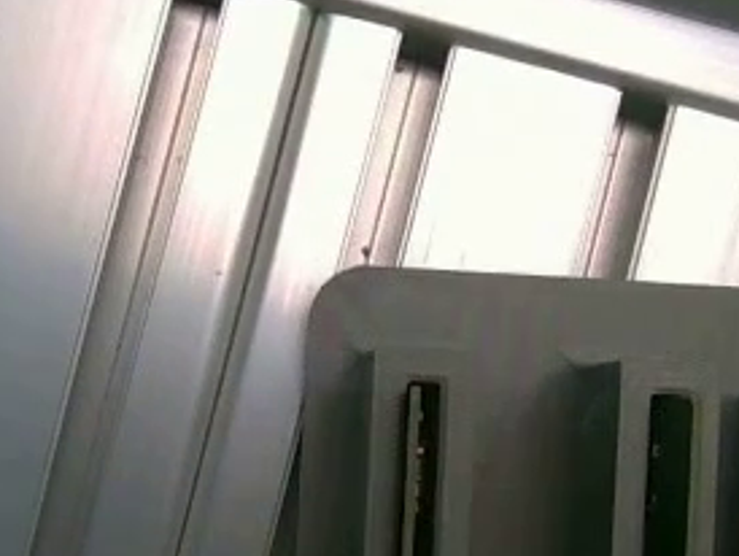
The spot at pixel (559, 198) has a depth from the camera of one hundred ninety millimetres.
By my estimate, the spot at pixel (573, 419) is one hundred seventy-seven millimetres from the camera.
Depth comparison of the spot at pixel (451, 417) and the spot at pixel (513, 352): the farther is the spot at pixel (513, 352).
Of the spot at pixel (618, 373) and the spot at pixel (503, 287), the one sitting further away is the spot at pixel (503, 287).
The distance from the spot at pixel (573, 419) to the spot at pixel (513, 352) is fifteen millimetres.
By my estimate, the spot at pixel (586, 403) is one hundred seventy-two millimetres from the camera.
The vector from the spot at pixel (618, 373) to the spot at pixel (451, 417) has a length of twenty-six millimetres.
